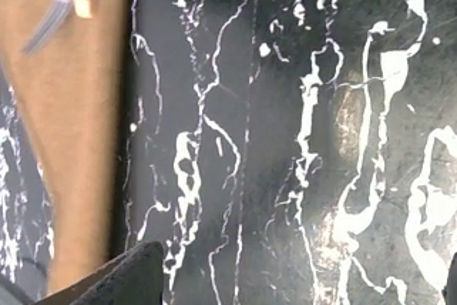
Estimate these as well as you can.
From the fingertips, the distance to the brown napkin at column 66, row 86 comes to 34 centimetres.
To grasp the silver fork at column 63, row 0, the jaws have to slide left.
Seen from the camera, the silver fork at column 63, row 0 lies at a depth of 42 centimetres.
